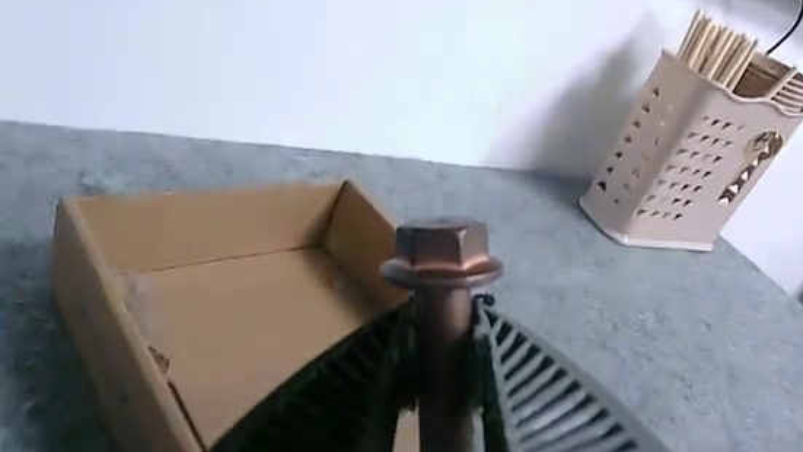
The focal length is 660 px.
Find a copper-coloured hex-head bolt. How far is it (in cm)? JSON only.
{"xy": [440, 365], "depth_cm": 12.2}
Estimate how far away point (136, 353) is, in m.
0.232
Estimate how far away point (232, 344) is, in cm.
31.7
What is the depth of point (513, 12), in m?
0.537
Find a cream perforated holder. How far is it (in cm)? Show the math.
Position in the image: (698, 166)
Endpoints: (623, 243), (759, 50)
Size in the image = sqrt((759 - 623)^2 + (243 - 50)^2) = 236 px
Real size: about 22.3 cm
Depth = focal length * real size / size in the image = 660 * 22.3 / 236 = 62.4 cm
